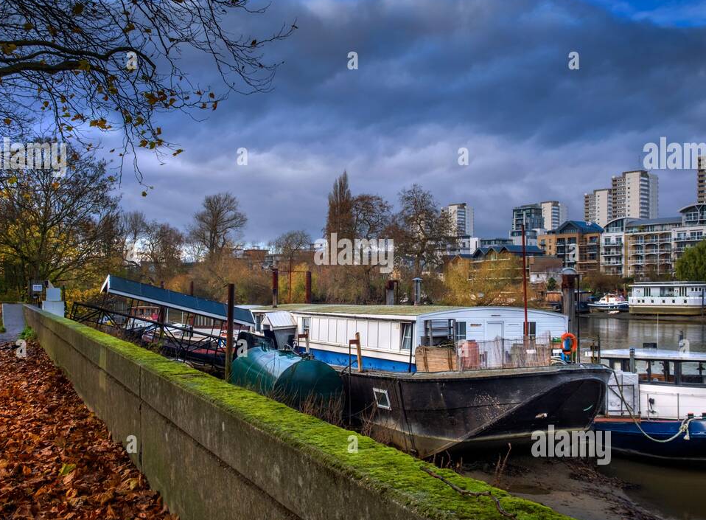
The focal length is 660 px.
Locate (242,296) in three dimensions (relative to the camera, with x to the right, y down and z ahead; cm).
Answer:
(-1144, 385, 6866)

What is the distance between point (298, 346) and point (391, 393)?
7854mm

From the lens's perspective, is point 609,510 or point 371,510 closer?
point 371,510

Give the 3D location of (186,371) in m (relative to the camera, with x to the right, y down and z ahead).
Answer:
(-1.89, 1.27, 7.49)

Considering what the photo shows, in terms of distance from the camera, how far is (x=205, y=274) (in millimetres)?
69829

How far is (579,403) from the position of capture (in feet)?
62.0

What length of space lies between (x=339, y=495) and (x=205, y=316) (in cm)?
1972

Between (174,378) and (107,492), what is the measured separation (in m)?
1.71

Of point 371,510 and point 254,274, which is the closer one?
point 371,510

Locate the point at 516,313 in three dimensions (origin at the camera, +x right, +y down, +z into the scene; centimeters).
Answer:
(551, 180, 2228)

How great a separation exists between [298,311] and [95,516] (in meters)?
21.6

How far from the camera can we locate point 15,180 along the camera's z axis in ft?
36.9

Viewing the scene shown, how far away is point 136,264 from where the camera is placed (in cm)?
6240

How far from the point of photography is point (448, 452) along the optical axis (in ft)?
61.6

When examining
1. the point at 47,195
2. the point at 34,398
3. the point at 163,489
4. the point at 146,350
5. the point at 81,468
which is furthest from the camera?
the point at 47,195

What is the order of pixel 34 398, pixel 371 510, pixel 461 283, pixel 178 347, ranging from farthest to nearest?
pixel 461 283, pixel 178 347, pixel 34 398, pixel 371 510

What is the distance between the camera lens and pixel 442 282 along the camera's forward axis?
63.8 meters

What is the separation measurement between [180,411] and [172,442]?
0.51 meters

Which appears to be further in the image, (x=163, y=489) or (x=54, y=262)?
(x=54, y=262)

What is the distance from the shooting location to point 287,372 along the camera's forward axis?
647 inches

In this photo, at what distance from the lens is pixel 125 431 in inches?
338

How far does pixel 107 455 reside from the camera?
8606 mm

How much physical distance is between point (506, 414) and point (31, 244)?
30850 millimetres
